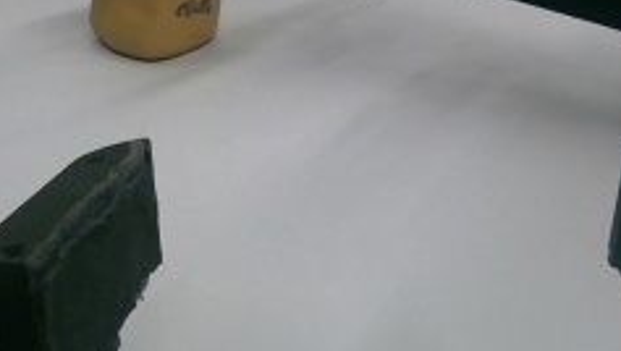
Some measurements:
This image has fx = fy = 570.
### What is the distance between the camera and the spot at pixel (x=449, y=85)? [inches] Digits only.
15.5

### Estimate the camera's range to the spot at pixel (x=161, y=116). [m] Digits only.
0.313

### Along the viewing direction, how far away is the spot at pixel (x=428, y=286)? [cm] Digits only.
23.9

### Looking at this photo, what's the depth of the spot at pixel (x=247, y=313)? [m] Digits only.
0.217

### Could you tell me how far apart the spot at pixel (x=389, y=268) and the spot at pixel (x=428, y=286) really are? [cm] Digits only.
1.8

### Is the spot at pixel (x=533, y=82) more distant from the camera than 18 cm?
Yep.

